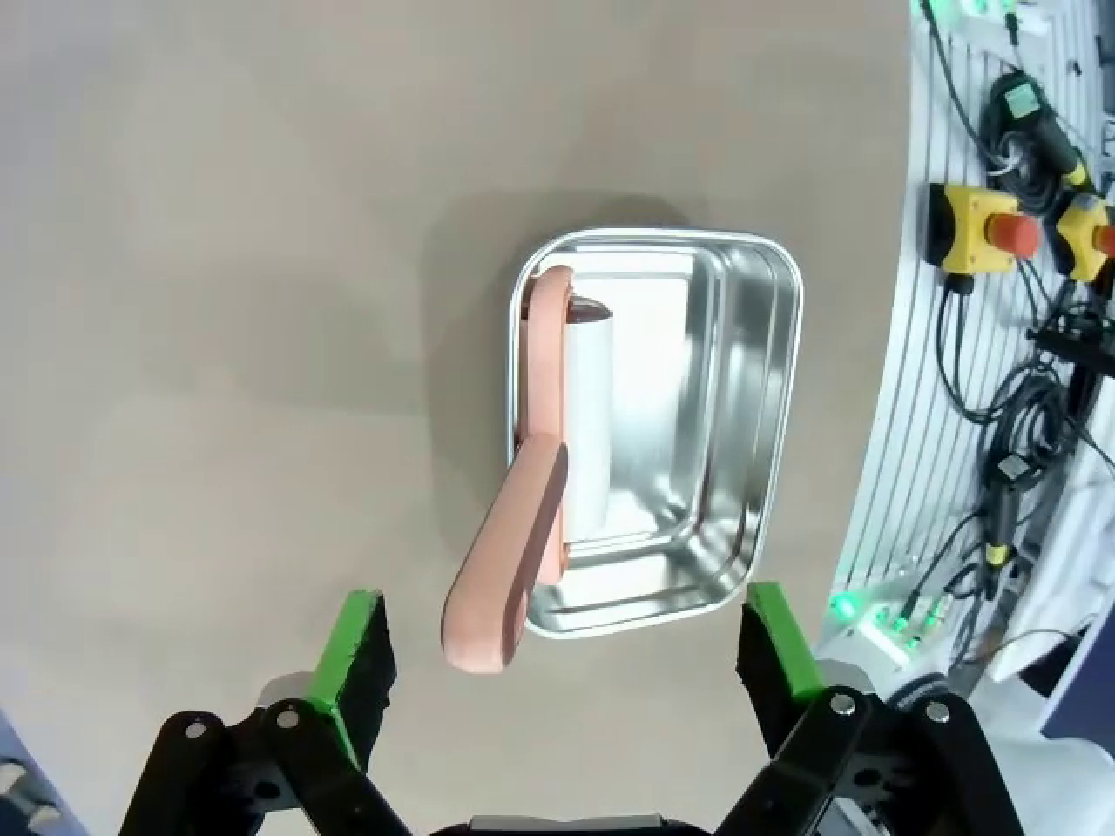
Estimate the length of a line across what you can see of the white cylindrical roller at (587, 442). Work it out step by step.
True size ≈ 10.5 cm
Edge pixels: (586, 539), (589, 300)
Size in the image = √((589 - 586)² + (539 - 300)²) = 239 px
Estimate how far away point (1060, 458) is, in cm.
65.6
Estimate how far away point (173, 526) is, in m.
0.267
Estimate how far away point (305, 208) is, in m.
0.236
